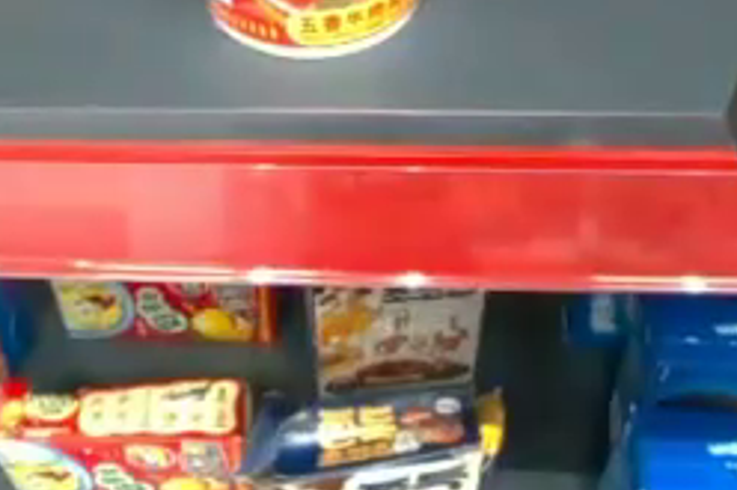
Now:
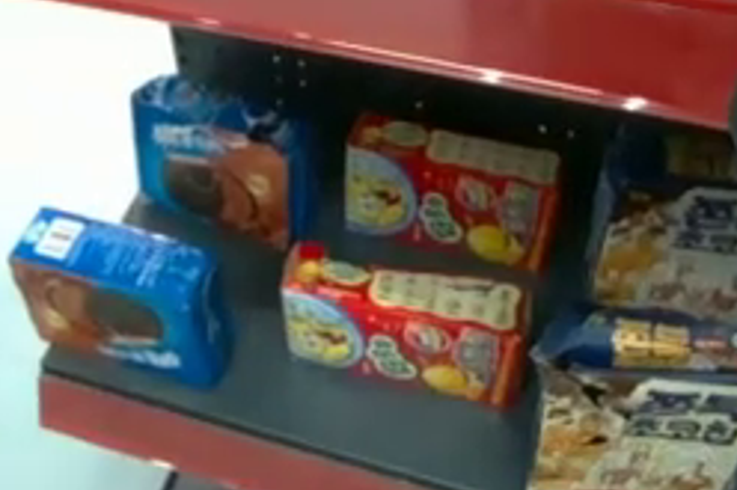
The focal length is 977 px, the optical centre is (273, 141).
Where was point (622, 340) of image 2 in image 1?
[328, 433]
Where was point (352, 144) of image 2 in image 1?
hidden
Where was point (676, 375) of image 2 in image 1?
[380, 464]
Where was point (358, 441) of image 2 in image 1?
out of view
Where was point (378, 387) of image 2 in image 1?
out of view
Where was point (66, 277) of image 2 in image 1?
out of view
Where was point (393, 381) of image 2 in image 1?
out of view
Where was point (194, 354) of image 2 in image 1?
out of view
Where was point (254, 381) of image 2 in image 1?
out of view
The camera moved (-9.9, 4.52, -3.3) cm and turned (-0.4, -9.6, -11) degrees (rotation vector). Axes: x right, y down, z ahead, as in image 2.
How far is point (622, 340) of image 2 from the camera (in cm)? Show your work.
Match in image 1: (328, 433)
Lens distortion: small
Corrected for the turn = (328, 433) rotated by (0.4, 9.6, 11) degrees = (436, 452)
Shift in x = 436 − 622 = -186 px
Pixels from centre = 436 − 273 = 163 px
Depth = (focal length × move right − pixels from centre × move ahead) / shift = (977 × (-9.9) − 163 × (-3.3)) / (-186) = (-9672.3 − (-537.9)) / (-186) = -9134.4 / (-186) = 49.1 cm
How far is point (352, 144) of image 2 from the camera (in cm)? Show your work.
Match in image 1: hidden, so can't triangulate
Estimated depth ≈ 64.3 cm
